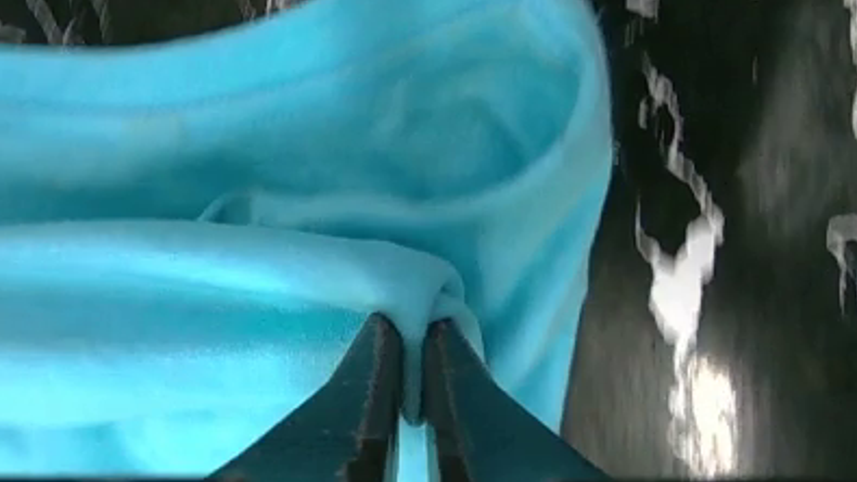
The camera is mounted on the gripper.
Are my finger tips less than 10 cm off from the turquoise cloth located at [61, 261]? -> Yes.
